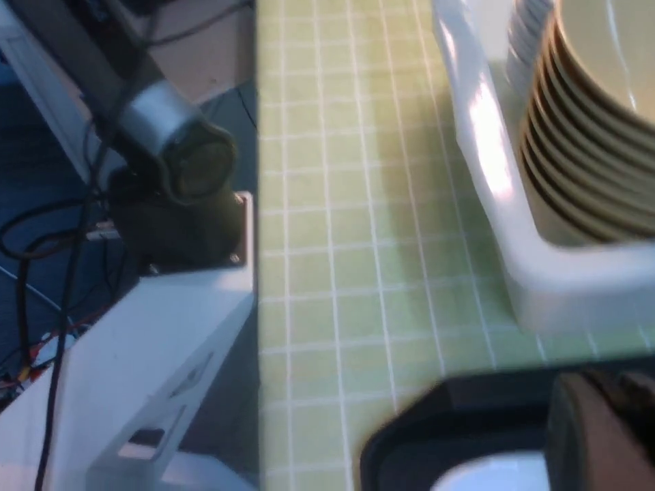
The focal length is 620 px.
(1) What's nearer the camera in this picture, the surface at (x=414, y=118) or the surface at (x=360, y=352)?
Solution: the surface at (x=360, y=352)
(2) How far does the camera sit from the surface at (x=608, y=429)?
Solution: 9.4 centimetres
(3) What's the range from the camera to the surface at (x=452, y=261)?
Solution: 48.1 centimetres
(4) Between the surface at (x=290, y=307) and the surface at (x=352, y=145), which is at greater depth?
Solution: the surface at (x=352, y=145)
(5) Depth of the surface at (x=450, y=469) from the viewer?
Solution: 39.2 centimetres
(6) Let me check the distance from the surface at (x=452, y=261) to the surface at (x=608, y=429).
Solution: 39.0 centimetres
